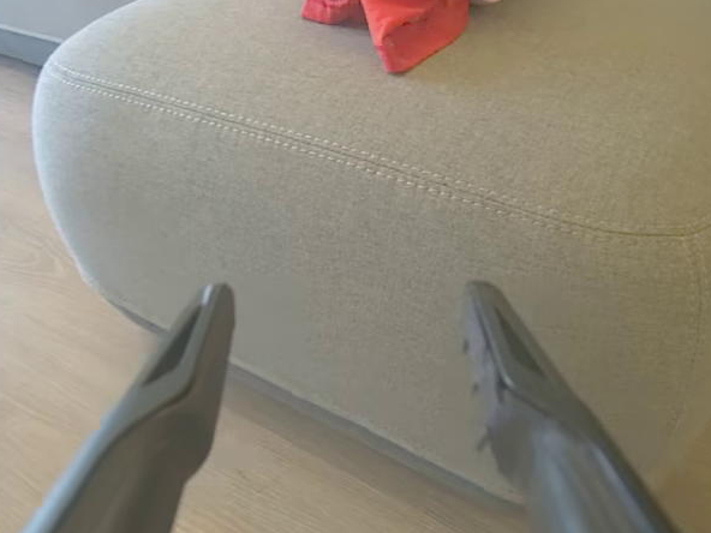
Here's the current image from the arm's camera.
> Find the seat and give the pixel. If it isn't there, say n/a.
[442, 129]
